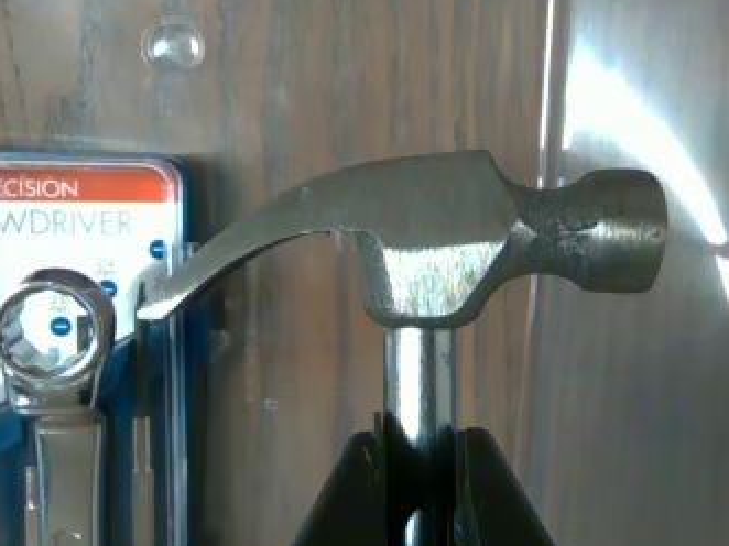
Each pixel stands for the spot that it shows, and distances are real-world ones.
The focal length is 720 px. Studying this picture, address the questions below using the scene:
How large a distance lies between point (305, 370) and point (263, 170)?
0.152 feet

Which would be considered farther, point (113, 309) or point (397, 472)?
point (113, 309)

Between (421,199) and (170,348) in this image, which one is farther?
(170,348)

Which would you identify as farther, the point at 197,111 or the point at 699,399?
the point at 699,399

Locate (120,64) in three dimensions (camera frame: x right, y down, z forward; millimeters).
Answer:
(-51, -44, 150)

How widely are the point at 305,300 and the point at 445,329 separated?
0.082 metres

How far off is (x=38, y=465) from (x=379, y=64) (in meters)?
0.109

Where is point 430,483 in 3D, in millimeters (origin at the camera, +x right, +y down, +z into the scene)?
(8, 24, 82)

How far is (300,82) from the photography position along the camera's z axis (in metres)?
0.154

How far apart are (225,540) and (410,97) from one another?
0.111 m

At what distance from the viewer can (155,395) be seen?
154mm

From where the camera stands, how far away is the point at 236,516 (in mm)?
172

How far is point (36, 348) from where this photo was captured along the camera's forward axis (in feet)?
0.469

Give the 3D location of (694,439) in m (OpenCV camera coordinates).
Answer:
(0.085, 0.043, 0.181)

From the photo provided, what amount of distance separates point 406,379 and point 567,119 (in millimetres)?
98

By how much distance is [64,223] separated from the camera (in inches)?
5.75

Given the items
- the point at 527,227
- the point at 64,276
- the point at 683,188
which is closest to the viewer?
the point at 527,227

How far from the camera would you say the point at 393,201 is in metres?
0.086

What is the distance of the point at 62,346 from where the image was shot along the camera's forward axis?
0.143m

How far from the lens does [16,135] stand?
0.151 metres

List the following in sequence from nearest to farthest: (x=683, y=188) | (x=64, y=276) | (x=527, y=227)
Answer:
(x=527, y=227) < (x=64, y=276) < (x=683, y=188)

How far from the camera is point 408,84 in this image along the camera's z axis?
15.5cm

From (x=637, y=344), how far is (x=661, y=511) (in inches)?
1.84
